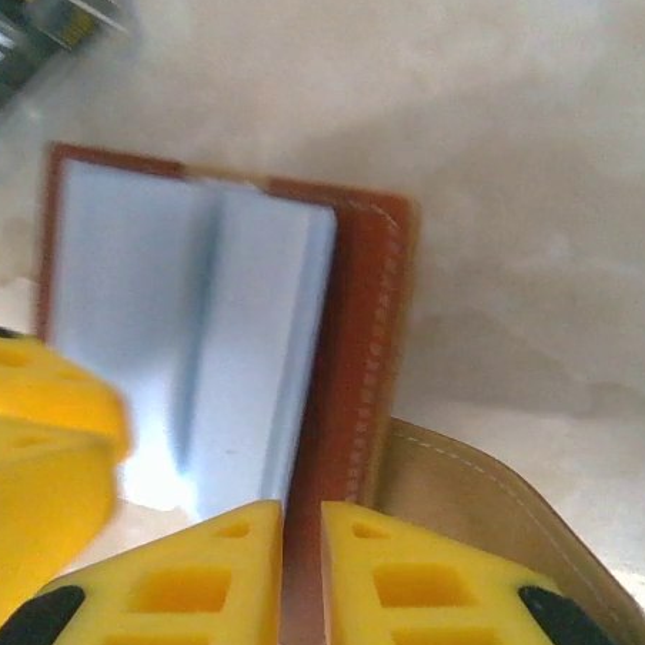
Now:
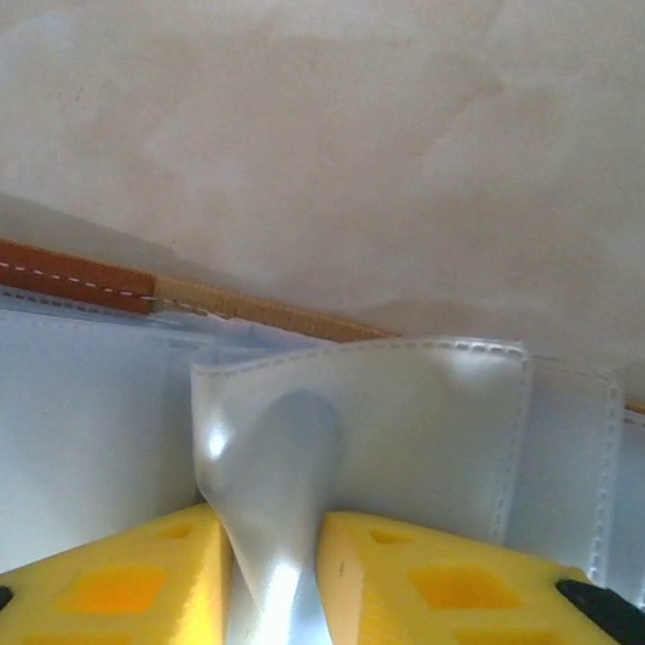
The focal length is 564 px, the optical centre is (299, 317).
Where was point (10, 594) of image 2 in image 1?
on the gripper
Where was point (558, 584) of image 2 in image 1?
on the gripper
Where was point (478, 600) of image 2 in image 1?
on the gripper
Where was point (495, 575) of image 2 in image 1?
on the gripper
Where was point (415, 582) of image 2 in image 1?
on the gripper
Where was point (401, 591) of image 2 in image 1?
on the gripper
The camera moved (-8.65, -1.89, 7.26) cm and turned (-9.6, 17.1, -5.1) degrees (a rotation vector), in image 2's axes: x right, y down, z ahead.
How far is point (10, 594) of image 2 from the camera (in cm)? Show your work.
Match in image 1: it moves with the camera, so can't triangulate
Estimated depth ≈ 6.2 cm
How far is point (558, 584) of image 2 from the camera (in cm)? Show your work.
Match in image 1: it moves with the camera, so can't triangulate
Estimated depth ≈ 6.4 cm
